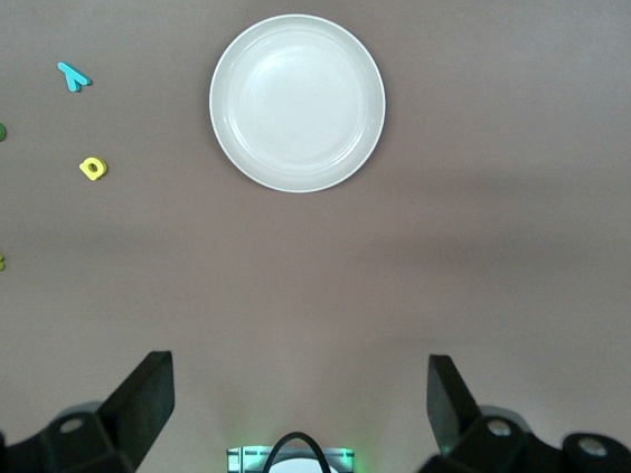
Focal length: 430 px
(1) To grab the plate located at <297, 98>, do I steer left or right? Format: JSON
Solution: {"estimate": "left"}
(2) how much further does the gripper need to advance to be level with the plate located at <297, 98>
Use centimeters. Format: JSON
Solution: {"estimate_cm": 36.3}
